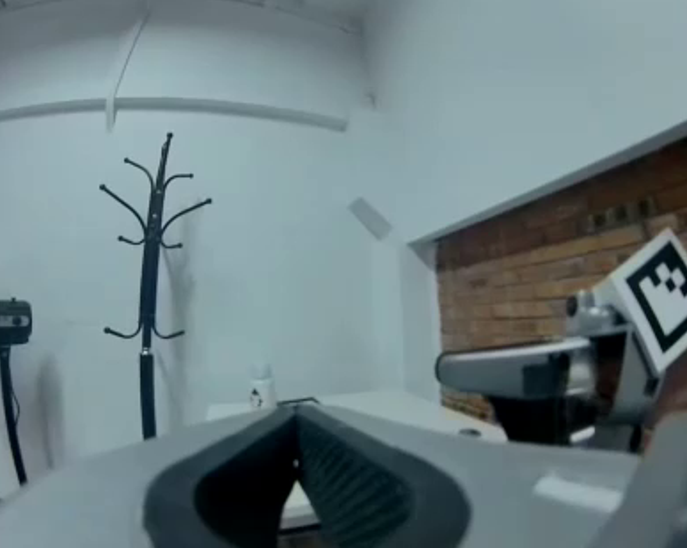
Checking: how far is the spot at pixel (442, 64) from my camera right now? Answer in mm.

1030 millimetres

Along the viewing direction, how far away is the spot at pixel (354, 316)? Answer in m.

1.273 metres

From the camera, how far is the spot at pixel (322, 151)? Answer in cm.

137.0 centimetres

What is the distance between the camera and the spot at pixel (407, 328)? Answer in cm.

121.4 centimetres

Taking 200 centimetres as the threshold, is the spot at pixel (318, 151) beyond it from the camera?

no

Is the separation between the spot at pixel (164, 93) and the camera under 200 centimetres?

yes

